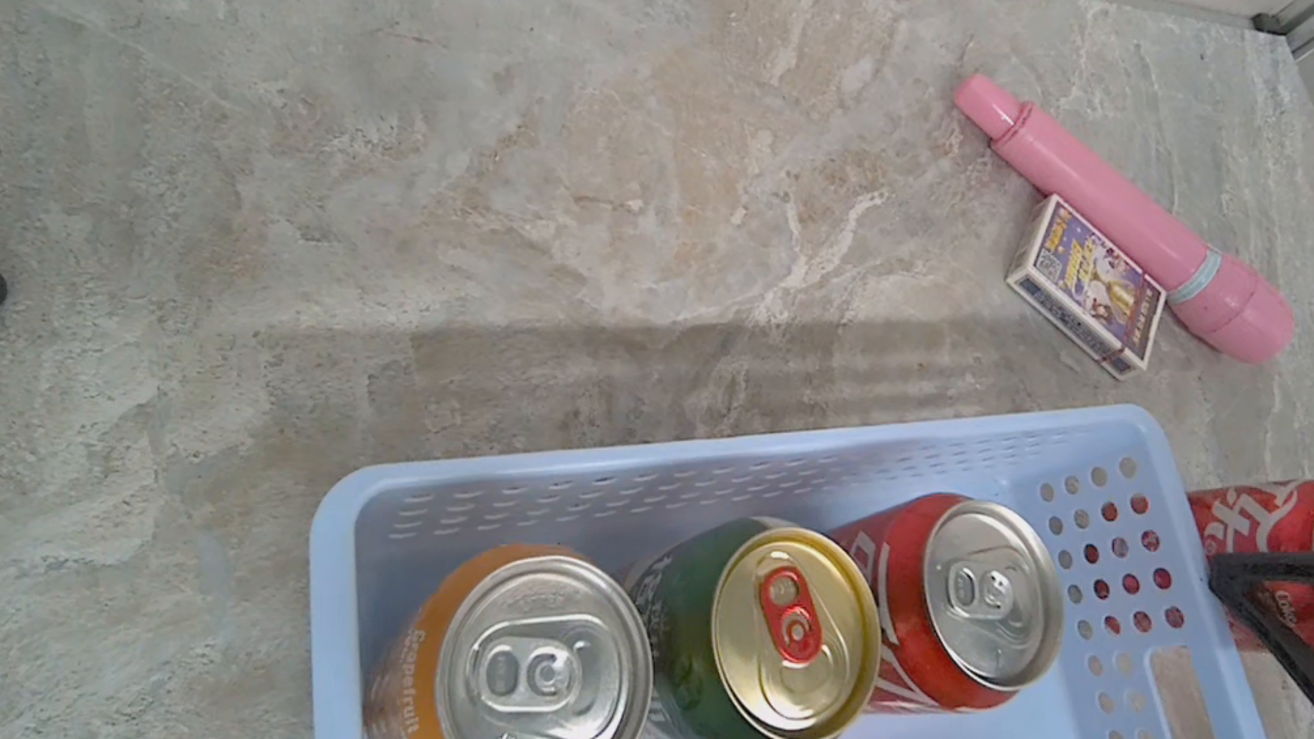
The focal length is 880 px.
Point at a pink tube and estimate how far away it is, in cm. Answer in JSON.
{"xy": [1224, 298], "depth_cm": 49.0}
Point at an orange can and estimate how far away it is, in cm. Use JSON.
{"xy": [510, 691], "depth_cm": 20.5}
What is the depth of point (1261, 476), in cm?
50.5
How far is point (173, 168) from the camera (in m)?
0.325
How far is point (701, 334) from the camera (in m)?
0.390
